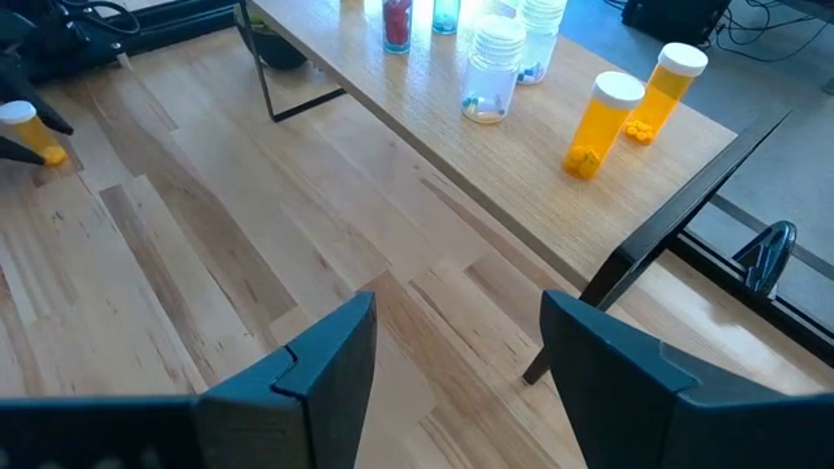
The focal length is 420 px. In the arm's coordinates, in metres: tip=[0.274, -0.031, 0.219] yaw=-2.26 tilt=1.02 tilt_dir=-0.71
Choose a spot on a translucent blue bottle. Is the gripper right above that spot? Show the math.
Translucent blue bottle: at (441, 24)
Going straight down, the gripper lands at: (428, 466)
Offset right in the picture ~ 0.004 m
Offset up in the picture ~ 0.307 m
Picture right, in the arm's axes = (cos(yaw), sin(yaw)) = (cos(-2.26), sin(-2.26)) = (-0.636, -0.772)
Picture up, in the arm's axes = (-sin(yaw), cos(yaw)) = (0.772, -0.636)
Move = offset right * picture right + offset up * picture up = 0.004 * (-0.636, -0.772) + 0.307 * (0.772, -0.636) = (0.234, -0.198) m
New position = tip + move = (0.274, -0.031) + (0.234, -0.198) = (0.508, -0.229) m
Distance to move = sqrt(0.234**2 + (-0.198)**2) = 0.307 m
Lined up (within 0.02 m)? 0.307 >= 0.02, so no
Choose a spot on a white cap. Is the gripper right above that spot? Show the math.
White cap: at (682, 59)
Going straight down, the gripper lands at: (428, 466)
Offset right in the picture ~ 0.142 m
Offset up in the picture ~ 0.183 m
Picture right, in the arm's axes = (cos(yaw), sin(yaw)) = (cos(-2.26), sin(-2.26)) = (-0.636, -0.772)
Picture up, in the arm's axes = (-sin(yaw), cos(yaw)) = (0.772, -0.636)
Move = offset right * picture right + offset up * picture up = 0.142 * (-0.636, -0.772) + 0.183 * (0.772, -0.636) = (0.051, -0.226) m
New position = tip + move = (0.274, -0.031) + (0.051, -0.226) = (0.325, -0.257) m
Distance to move = sqrt(0.051**2 + (-0.226)**2) = 0.232 m
Lined up (within 0.02 m)? 0.232 >= 0.02, so no
